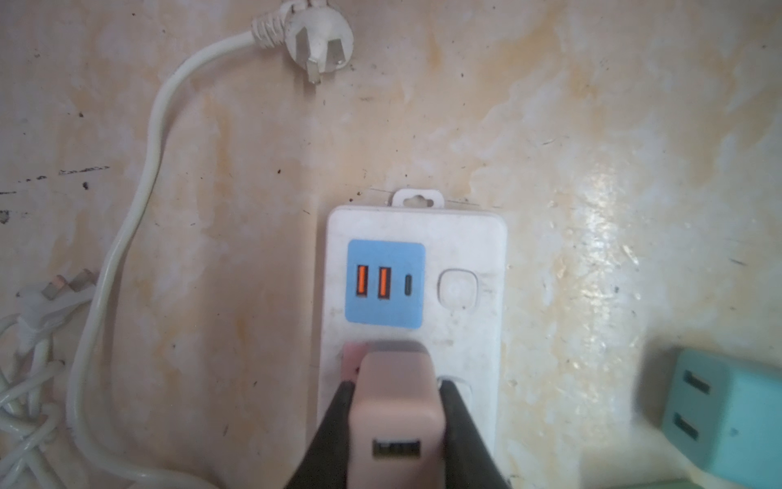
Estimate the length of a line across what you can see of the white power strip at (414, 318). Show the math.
True span ≈ 7.6 cm
Edge pixels: (322, 313), (501, 323)
Span in the image = sqrt((501 - 322)^2 + (323 - 313)^2) = 179 px
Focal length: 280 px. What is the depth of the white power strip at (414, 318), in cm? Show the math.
Distance from the camera = focal length * true span / span in the image = 280 * 7.6 / 179 = 11.9 cm
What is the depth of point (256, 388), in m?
0.16
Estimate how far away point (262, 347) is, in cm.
16.1
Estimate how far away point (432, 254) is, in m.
0.11
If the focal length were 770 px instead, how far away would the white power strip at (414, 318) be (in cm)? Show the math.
Distance from the camera = focal length * true span / span in the image = 770 * 7.6 / 179 = 32.7 cm
